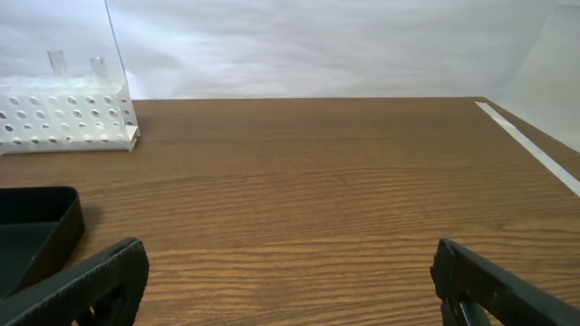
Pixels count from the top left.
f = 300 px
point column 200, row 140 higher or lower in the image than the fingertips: Higher.
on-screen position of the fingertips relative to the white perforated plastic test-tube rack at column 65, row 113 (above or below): Below.
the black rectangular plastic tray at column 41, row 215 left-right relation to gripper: Left.
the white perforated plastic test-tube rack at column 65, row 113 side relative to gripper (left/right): Left.
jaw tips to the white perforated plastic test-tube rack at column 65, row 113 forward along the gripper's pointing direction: 28.0cm.
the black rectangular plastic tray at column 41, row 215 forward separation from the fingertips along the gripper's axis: 13.9cm.
